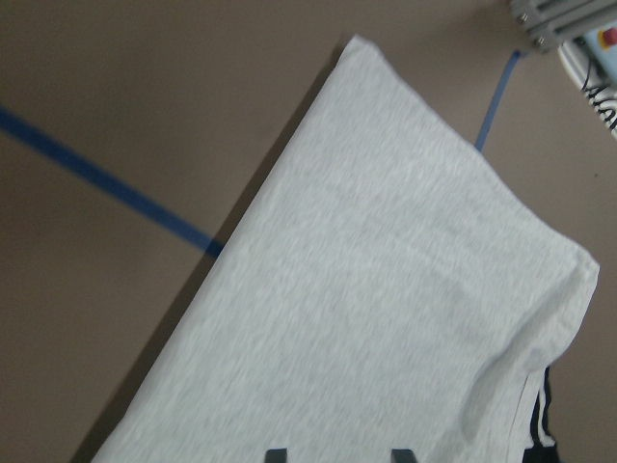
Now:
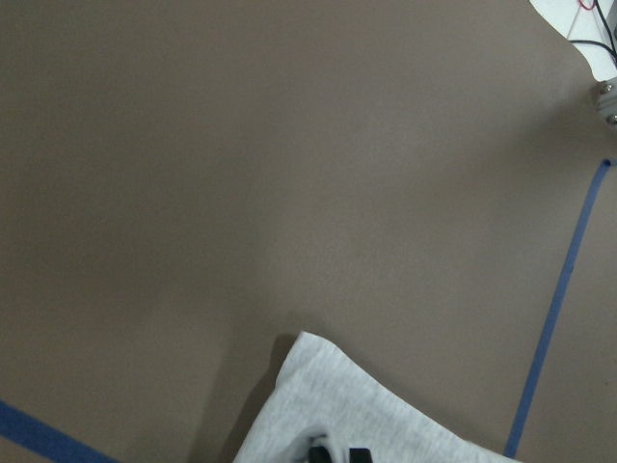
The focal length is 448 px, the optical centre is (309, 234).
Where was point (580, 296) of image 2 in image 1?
[494, 152]
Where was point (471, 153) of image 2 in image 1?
[411, 30]
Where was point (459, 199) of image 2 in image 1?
[401, 64]
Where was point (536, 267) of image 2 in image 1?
[460, 125]
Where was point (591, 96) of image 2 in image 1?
[504, 1]
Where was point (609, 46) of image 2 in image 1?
out of view
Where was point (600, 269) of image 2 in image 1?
[510, 135]
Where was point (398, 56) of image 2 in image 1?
out of view
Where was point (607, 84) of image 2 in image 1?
out of view
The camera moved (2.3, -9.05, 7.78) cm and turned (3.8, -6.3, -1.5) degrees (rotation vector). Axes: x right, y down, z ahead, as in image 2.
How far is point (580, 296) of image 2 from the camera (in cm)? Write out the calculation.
In image 1: (494, 152)
Lens distortion: small
Corrected for the turn = (494, 152) rotated by (-3.8, 6.3, 1.5) degrees = (554, 185)
Shift in y = 185 - 296 = -111 px
Pixels from centre = 185 - 234 = -49 px
Depth = (focal length * move down - pixels from centre * move ahead) / shift = (448 * (-9.05) - (-49) * 7.78) / (-111) = (-4054.4 - (-381.22)) / (-111) = -3673.18 / (-111) = 33.1 cm
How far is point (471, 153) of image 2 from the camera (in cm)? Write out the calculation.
In image 1: (411, 30)
Lens distortion: small
Corrected for the turn = (411, 30) rotated by (-3.8, 6.3, 1.5) degrees = (466, 62)
Shift in y = 62 - 153 = -91 px
Pixels from centre = 62 - 234 = -172 px
Depth = (focal length * move down - pixels from centre * move ahead) / shift = (448 * (-9.05) - (-172) * 7.78) / (-91) = (-4054.4 - (-1338.16)) / (-91) = -2716.24 / (-91) = 29.8 cm
